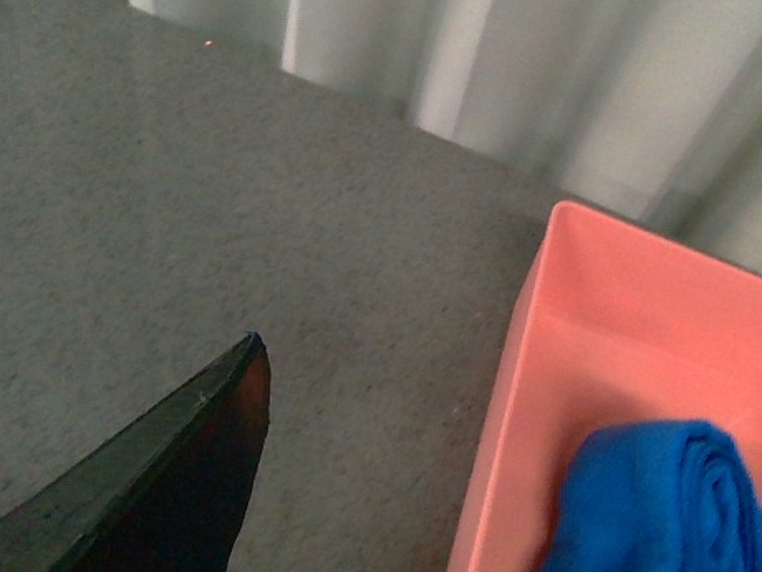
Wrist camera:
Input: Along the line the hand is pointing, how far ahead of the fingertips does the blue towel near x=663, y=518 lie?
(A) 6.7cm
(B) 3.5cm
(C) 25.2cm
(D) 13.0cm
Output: D
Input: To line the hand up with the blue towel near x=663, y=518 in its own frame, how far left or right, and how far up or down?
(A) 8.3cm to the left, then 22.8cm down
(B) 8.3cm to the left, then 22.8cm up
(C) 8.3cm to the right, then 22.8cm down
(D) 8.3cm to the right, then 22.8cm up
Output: C
